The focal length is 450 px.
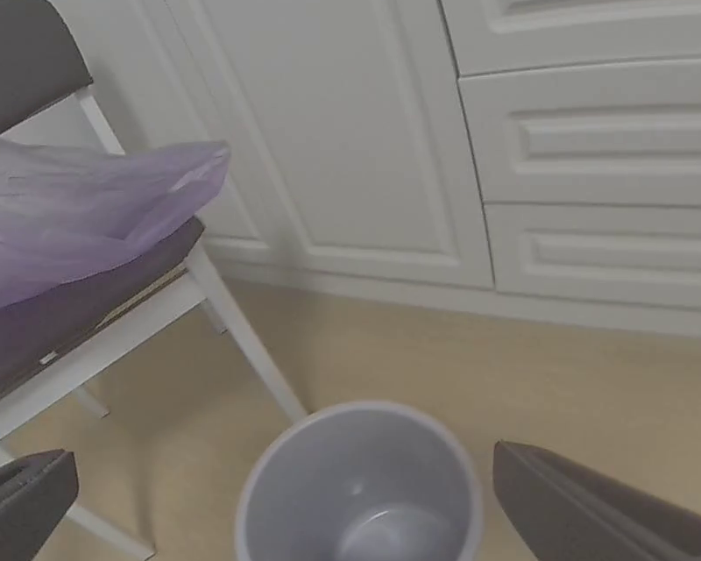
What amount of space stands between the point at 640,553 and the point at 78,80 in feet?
2.64

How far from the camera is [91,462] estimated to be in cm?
79.7

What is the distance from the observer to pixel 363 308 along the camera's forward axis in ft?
3.04

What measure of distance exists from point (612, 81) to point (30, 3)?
2.654 ft

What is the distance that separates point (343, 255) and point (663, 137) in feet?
1.82

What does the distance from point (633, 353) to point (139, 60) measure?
95.4cm

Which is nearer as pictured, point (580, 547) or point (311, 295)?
point (580, 547)

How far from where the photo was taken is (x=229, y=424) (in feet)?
2.61

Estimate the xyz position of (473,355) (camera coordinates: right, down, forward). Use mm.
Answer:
(209, 127, 768)

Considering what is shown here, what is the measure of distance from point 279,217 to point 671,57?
2.168 ft

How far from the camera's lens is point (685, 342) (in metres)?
0.64

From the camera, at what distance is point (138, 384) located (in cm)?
93.6

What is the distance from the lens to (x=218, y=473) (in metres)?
0.72

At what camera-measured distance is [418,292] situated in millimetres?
846

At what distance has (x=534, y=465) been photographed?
87 millimetres

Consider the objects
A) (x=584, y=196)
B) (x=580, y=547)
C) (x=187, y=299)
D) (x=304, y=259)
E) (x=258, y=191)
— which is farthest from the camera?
(x=304, y=259)

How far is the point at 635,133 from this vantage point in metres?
0.46

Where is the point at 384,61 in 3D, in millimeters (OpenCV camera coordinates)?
(48, -269, 528)

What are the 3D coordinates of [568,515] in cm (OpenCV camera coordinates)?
(3.9, 4.1, 7.4)

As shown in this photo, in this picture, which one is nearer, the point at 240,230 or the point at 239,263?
the point at 240,230

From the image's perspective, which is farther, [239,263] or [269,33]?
[239,263]

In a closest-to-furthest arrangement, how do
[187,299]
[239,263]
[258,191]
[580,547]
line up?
1. [580,547]
2. [187,299]
3. [258,191]
4. [239,263]

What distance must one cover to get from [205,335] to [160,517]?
42.5cm
